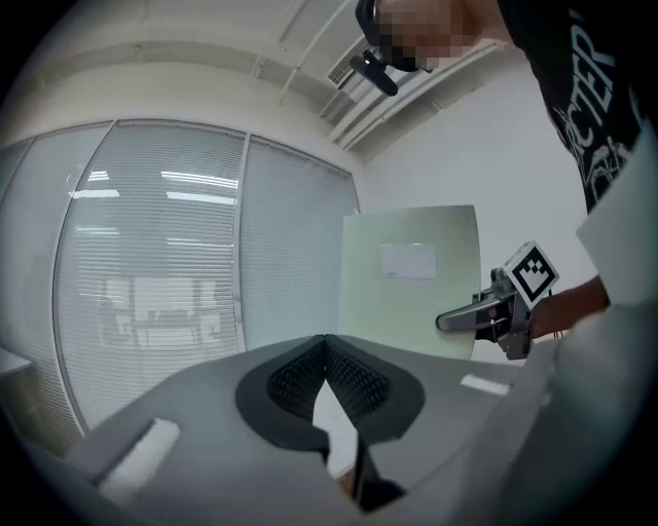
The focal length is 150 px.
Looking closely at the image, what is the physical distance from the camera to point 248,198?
2.687 feet

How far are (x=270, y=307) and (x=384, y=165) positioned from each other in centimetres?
176.4

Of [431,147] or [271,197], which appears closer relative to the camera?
[271,197]

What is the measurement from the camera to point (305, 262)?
96.9cm

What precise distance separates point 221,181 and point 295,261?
2.126 ft

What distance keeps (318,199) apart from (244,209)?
0.568m

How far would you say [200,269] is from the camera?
0.604 m

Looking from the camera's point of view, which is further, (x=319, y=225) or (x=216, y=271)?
(x=319, y=225)

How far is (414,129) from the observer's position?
126.8 centimetres

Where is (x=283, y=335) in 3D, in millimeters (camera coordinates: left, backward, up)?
(247, -779, -396)

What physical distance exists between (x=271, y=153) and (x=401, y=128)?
152.2 cm

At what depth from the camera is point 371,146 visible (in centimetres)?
164.6

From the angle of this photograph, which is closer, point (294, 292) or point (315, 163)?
point (294, 292)

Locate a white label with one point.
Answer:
[407, 259]

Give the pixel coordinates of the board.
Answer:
(412, 299)

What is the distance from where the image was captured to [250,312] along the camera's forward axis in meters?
0.707

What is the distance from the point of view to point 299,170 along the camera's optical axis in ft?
3.641

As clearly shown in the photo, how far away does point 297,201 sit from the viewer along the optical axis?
1.032 meters

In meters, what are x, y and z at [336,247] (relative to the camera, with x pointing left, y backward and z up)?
(-0.059, -1.159, 0.116)
